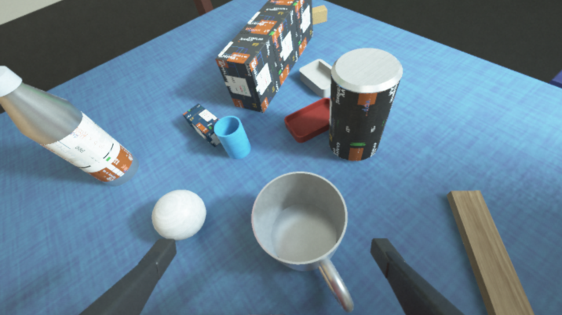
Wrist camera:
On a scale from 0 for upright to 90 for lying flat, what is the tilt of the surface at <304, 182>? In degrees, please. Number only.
3
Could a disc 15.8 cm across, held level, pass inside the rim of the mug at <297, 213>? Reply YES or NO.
NO.
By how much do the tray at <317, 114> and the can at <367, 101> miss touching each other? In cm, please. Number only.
0.5
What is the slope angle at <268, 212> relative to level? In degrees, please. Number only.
86
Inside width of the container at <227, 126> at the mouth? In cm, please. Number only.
3.2
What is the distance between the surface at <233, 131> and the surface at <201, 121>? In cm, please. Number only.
5.5
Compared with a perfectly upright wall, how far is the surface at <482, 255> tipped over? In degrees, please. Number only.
90
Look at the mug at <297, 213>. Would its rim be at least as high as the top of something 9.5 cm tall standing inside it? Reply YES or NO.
NO.
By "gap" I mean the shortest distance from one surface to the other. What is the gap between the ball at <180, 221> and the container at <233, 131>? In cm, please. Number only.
7.4
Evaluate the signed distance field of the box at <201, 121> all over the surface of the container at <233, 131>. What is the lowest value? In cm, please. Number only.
1.5
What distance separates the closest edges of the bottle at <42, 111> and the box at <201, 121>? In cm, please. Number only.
9.5
